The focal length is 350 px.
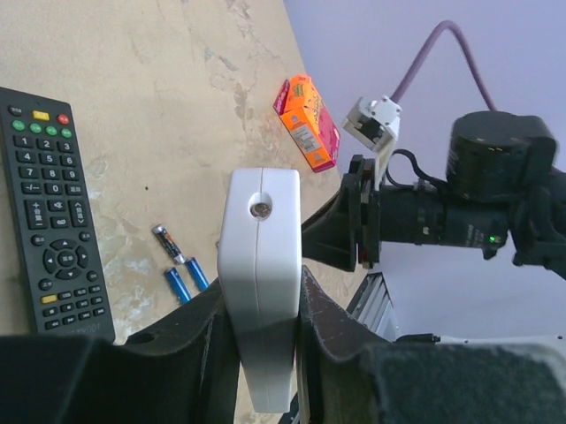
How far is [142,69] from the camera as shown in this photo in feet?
1.132

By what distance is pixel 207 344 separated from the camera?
0.240 feet

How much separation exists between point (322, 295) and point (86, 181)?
0.243m

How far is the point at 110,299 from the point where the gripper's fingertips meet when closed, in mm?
181

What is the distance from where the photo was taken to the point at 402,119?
70.8 cm

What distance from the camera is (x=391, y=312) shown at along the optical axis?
2.711 feet

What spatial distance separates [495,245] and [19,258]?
1.177 feet

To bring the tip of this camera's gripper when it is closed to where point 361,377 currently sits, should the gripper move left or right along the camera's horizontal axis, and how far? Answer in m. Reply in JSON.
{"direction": "right", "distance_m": 0.016}

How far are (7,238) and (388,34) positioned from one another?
2.311 feet

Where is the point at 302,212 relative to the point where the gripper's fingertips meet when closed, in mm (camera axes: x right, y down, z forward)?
(30, -28, 421)

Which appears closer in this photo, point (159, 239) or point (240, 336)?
point (240, 336)

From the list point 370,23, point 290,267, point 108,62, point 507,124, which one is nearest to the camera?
point 290,267

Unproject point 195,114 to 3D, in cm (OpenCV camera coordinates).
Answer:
(-10.8, -11.7, 39.9)

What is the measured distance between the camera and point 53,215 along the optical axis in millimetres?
226

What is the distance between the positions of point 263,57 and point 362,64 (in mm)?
244

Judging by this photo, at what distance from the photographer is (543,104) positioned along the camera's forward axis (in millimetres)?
599

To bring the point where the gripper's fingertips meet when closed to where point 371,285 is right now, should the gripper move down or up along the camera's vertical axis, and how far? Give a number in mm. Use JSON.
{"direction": "down", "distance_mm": 135}

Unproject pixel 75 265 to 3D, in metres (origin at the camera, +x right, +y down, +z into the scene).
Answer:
(-0.143, 0.034, 0.229)

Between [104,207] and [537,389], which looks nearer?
[537,389]

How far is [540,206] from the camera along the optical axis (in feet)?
0.888

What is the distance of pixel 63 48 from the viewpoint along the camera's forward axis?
0.915ft

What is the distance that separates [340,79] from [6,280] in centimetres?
68.9

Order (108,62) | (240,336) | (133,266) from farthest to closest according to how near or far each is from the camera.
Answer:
(108,62) → (133,266) → (240,336)

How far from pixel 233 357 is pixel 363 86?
71.7 cm

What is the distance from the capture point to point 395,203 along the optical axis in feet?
1.034

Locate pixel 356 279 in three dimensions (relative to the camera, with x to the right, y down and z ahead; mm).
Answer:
(141, 134, 714)

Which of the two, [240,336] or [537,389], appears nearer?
[537,389]
